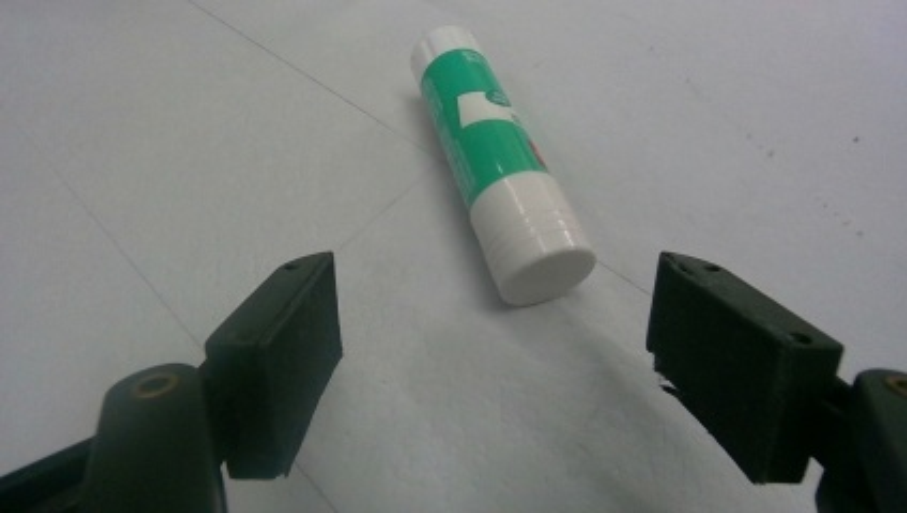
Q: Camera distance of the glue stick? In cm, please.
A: 10.8
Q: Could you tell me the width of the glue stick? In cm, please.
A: 2.3
